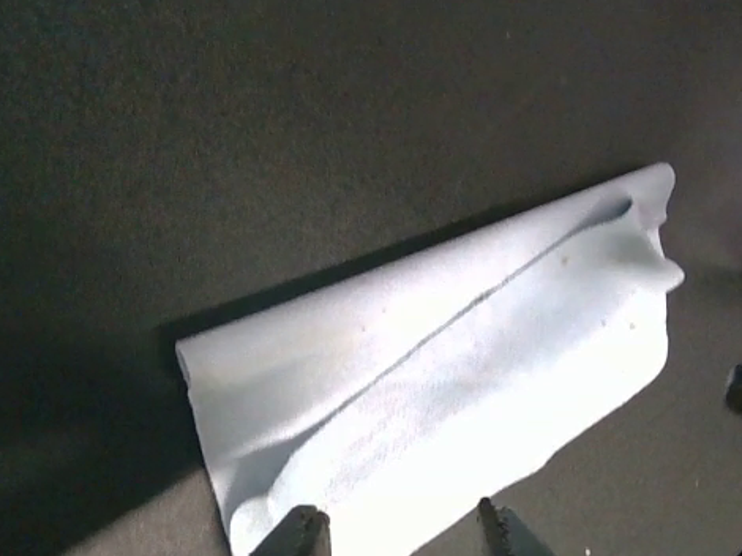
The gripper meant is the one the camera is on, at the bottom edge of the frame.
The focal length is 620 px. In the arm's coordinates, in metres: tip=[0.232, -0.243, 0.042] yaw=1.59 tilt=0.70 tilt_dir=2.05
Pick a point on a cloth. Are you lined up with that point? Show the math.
Cloth: pixel (385, 398)
Where the gripper would land if lowered straight down: (308, 471)
Gap right in the image ~ 0.018 m
Gap up in the image ~ 0.012 m
Image right, in the arm's axes = (cos(yaw), sin(yaw)) = (cos(1.59), sin(1.59)) = (-0.019, 1.000)
Image up, in the arm's axes = (-sin(yaw), cos(yaw)) = (-1.000, -0.019)
Move = gap right * image right + gap up * image up = 0.018 * (-0.019, 1.000) + 0.012 * (-1.000, -0.019) = (-0.012, 0.018) m
Target = tip + move = (0.232, -0.243) + (-0.012, 0.018) = (0.220, -0.225) m
Length of the move = sqrt((-0.012)**2 + 0.018**2) = 0.022 m
Lined up (within 0.02 m)? 0.022 >= 0.02, so no
